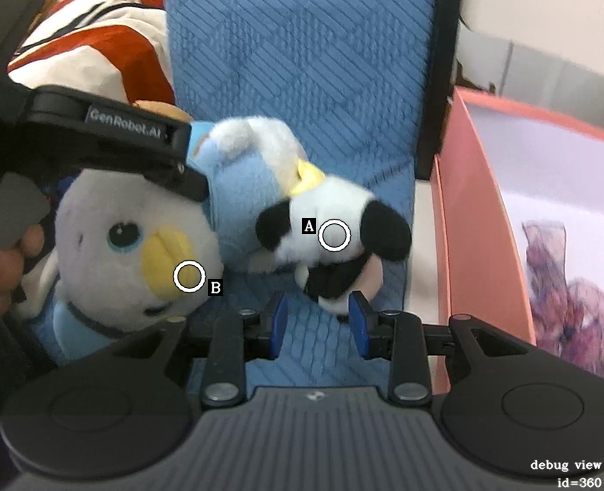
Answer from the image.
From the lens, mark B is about 190 mm away.
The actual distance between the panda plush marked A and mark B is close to 92 mm.
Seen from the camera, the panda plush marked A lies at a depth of 184 mm.
